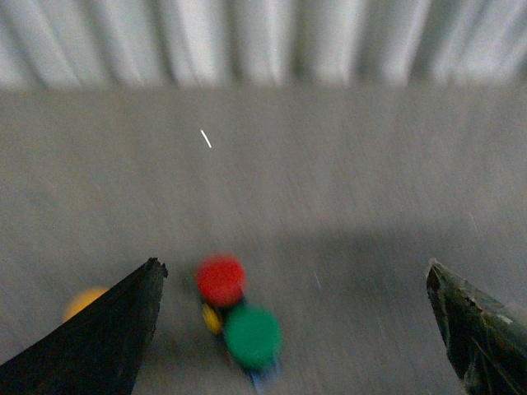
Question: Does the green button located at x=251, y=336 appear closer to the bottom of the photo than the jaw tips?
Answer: Yes.

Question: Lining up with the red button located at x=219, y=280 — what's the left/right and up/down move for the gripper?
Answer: Left 42 millimeters, down 108 millimeters.

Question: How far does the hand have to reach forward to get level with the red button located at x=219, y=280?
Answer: 111 millimeters.

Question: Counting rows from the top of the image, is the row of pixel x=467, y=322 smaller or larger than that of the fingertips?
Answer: Larger.

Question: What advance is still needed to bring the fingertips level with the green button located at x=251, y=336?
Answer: 64 millimeters.

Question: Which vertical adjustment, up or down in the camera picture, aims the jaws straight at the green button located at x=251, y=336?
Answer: Down.

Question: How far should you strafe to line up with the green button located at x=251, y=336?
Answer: Left 16 millimeters.

